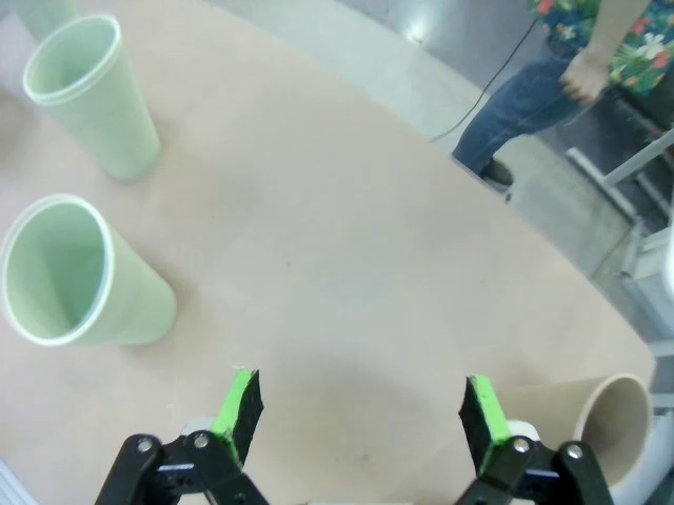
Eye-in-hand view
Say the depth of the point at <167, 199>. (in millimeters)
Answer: About 354 mm.
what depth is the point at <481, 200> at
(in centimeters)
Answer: About 39.4 cm.
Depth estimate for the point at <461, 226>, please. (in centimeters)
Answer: About 38.4 cm.
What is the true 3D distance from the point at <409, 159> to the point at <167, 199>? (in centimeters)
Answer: About 25.9 cm.
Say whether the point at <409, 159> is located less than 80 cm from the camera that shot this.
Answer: Yep.
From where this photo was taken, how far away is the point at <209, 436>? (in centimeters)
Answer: About 8.8 cm.
